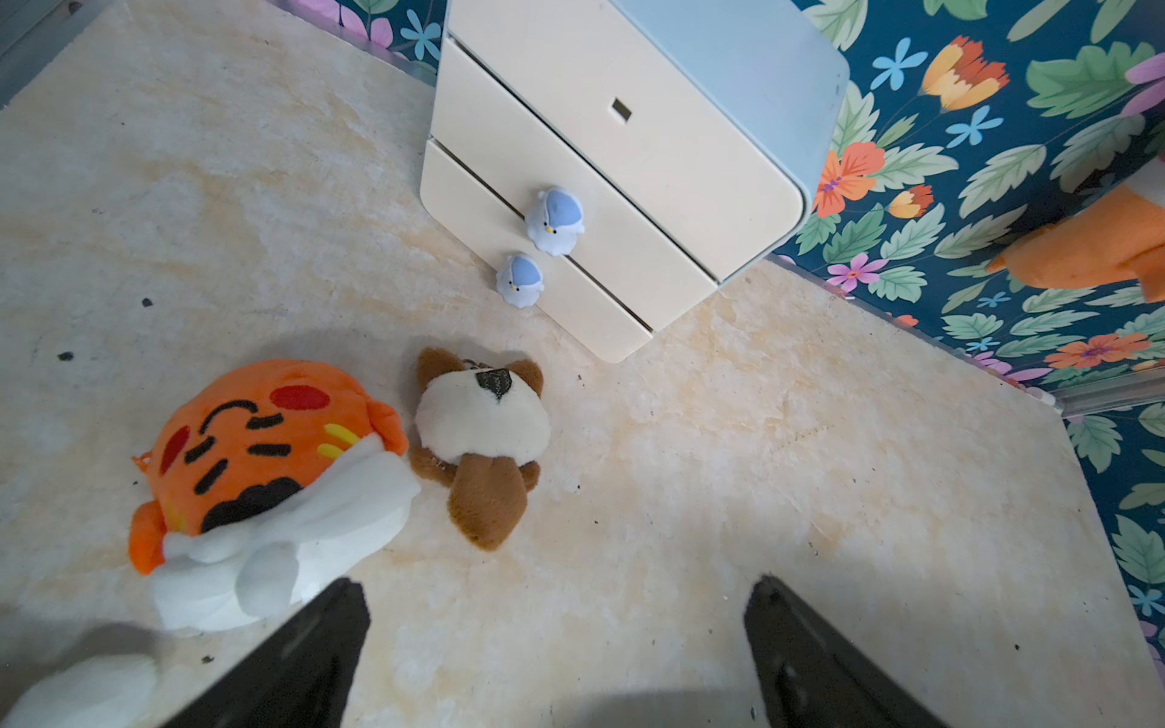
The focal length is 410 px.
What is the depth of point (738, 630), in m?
0.273
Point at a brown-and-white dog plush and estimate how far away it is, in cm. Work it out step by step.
Position in the image: (483, 423)
Opposite edges: (471, 541), (486, 365)
Size in the image = √((486 − 471)² + (541 − 365)²) = 177 px
Actual size ≈ 8.6 cm
Distance from the camera = focal length × actual size / size in the image = 410 × 8.6 / 177 = 19.9 cm
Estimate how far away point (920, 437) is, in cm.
43.5
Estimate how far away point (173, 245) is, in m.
0.217
